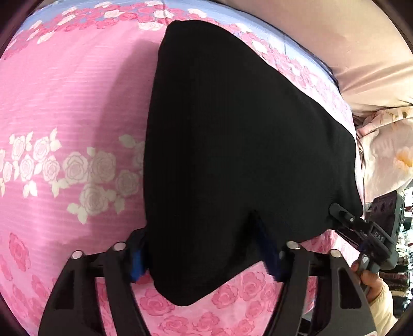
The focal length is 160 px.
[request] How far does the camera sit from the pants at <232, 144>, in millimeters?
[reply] Approximately 110 mm.
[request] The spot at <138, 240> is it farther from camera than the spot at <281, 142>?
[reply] No.
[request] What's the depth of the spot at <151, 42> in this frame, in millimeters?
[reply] Its depth is about 142 mm.
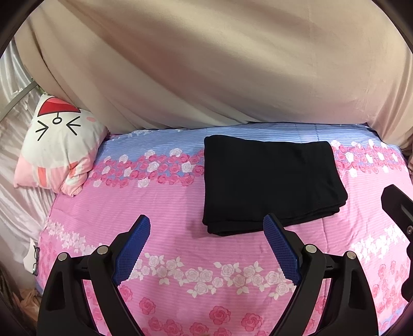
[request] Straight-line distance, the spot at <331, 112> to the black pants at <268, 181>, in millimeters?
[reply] Just about 278 mm.
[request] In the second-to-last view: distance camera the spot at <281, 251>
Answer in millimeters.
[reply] The depth is 71 mm.
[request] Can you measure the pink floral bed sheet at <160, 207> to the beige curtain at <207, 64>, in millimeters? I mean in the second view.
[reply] roughly 324 mm
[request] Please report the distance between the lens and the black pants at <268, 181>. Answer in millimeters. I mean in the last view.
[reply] 299 mm.
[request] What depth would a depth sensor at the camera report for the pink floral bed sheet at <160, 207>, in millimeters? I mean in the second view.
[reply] 359 mm.
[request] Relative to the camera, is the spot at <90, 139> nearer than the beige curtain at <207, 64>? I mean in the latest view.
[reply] No.
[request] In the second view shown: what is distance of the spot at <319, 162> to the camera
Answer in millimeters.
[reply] Somewhere near 287 mm.
